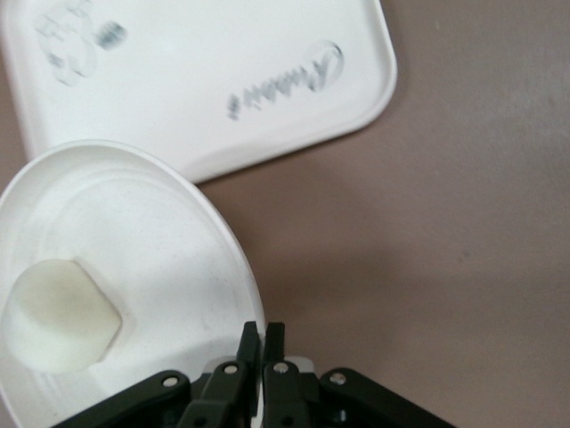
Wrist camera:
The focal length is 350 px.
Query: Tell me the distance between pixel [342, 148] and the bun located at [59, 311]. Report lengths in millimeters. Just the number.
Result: 196
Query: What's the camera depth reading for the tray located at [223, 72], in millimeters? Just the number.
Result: 246
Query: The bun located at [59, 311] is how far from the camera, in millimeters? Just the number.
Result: 196
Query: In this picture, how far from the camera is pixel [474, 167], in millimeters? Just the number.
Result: 200
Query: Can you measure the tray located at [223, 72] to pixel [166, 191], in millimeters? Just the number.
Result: 111
